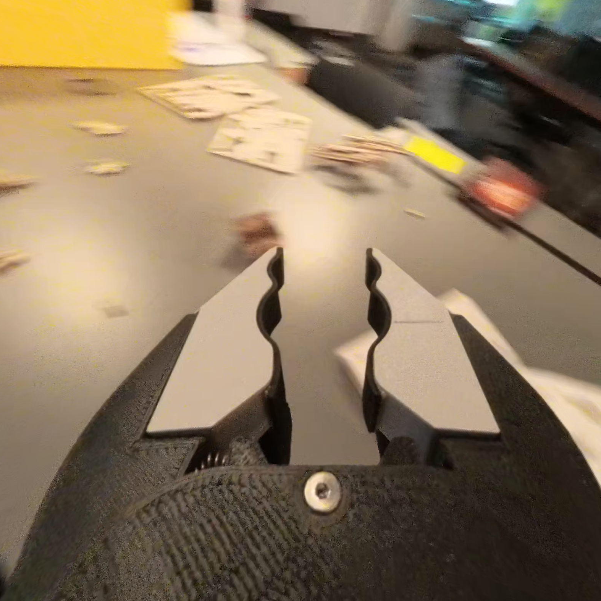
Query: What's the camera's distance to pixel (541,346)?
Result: About 30.3 cm
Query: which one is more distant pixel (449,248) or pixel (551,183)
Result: Pixel (551,183)
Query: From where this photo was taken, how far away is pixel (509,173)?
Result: About 52.3 cm
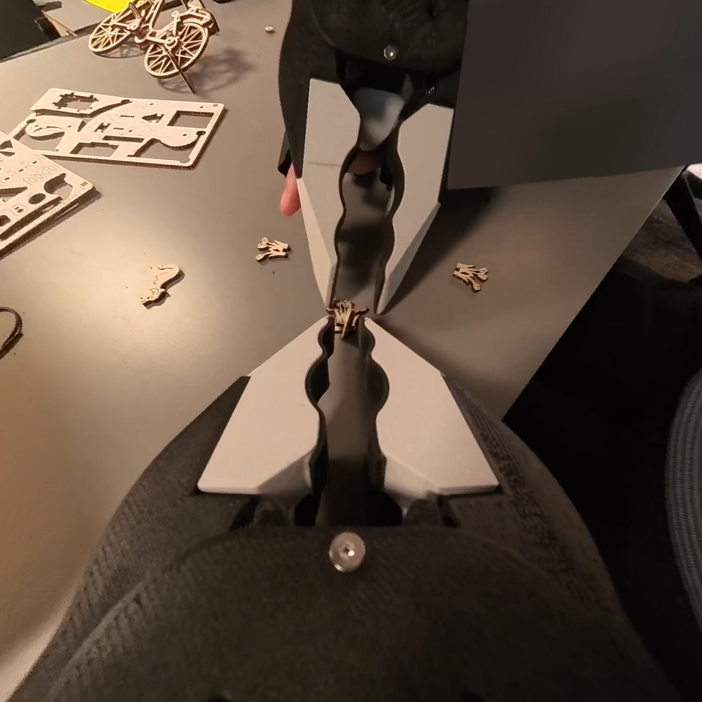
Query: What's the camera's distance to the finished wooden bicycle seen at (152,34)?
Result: About 29.3 cm
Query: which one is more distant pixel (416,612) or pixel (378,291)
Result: Pixel (378,291)
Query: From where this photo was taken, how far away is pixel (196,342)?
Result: About 16.6 cm
